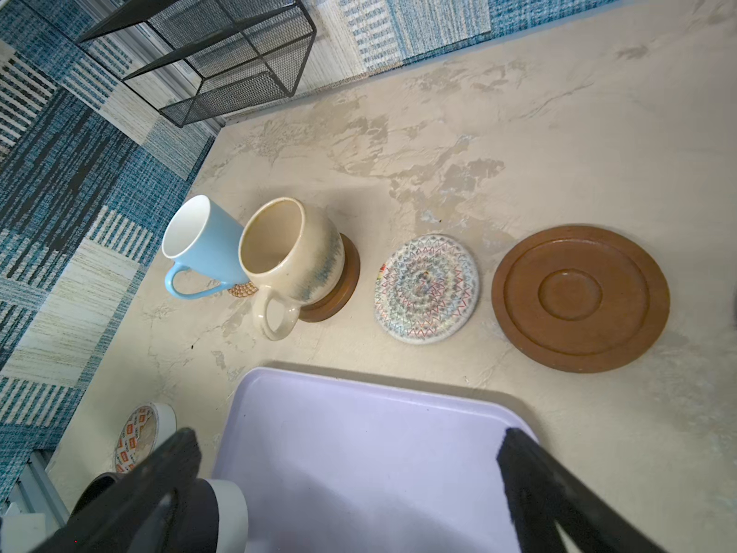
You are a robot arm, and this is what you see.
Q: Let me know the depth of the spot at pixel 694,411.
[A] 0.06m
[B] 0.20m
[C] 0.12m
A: B
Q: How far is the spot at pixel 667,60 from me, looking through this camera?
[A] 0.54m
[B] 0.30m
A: B
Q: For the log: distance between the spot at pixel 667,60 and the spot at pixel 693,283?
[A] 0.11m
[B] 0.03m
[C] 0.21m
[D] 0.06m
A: C
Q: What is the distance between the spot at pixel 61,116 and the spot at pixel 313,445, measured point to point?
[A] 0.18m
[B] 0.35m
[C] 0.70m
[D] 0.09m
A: C
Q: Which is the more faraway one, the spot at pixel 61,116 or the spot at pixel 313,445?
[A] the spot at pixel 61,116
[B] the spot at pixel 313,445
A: A
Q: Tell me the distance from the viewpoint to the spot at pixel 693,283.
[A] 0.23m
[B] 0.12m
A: A
